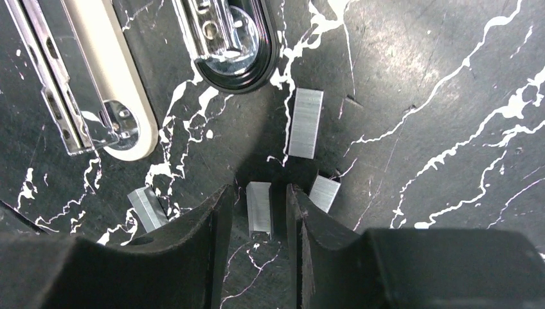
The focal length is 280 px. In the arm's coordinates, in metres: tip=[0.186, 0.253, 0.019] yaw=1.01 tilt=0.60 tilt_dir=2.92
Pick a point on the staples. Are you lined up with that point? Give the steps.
Staples: at (259, 211)
Where the gripper would land if it went straight down: (261, 185)
Offset right in the picture ≈ -0.001 m
Offset up in the picture ≈ -0.017 m
Picture right, in the arm's axes = (cos(yaw), sin(yaw)) = (cos(1.01), sin(1.01)) = (0.532, 0.847)
Picture up, in the arm's axes = (-sin(yaw), cos(yaw)) = (-0.847, 0.532)
Move = offset right × picture right + offset up × picture up = -0.001 × (0.532, 0.847) + (-0.017) × (-0.847, 0.532) = (0.014, -0.010) m
Goal = tip + move = (0.186, 0.253) + (0.014, -0.010) = (0.200, 0.243) m
Length of the move = √(0.014² + (-0.010)²) = 0.017 m
Lined up (within 0.02 m)? 0.017 < 0.02, so yes
